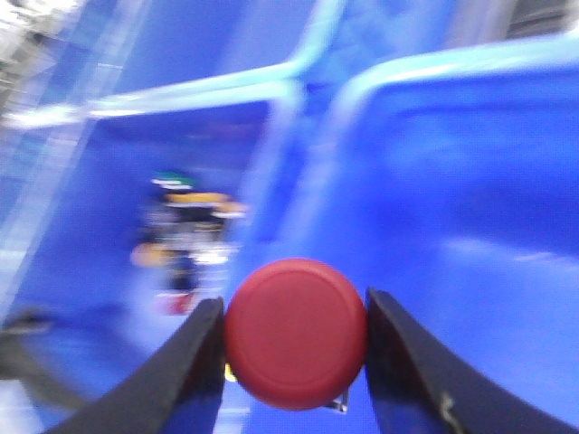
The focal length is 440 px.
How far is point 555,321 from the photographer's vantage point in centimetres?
27.5

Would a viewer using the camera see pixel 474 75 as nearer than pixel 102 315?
Yes

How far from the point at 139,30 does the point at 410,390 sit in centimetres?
59.0

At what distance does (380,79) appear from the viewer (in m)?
0.234

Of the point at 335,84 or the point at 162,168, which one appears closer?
the point at 335,84

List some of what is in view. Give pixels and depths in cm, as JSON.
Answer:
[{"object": "red button", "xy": [297, 333], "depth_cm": 11.9}]

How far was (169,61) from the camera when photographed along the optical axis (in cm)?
58.7

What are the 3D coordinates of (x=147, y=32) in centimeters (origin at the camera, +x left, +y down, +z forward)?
(18.5, -22.4, 57.0)

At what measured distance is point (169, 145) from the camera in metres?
0.505

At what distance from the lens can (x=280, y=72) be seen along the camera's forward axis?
0.947 feet

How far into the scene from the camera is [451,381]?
2.92 inches

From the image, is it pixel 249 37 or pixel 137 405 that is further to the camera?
pixel 249 37

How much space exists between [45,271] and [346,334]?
526 millimetres

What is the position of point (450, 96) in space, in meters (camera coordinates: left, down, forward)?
(-0.083, -0.059, 0.235)

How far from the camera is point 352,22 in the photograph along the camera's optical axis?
319 mm

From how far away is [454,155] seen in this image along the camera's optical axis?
0.976ft

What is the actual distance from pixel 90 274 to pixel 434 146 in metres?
0.470

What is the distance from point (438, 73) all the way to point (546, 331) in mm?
176
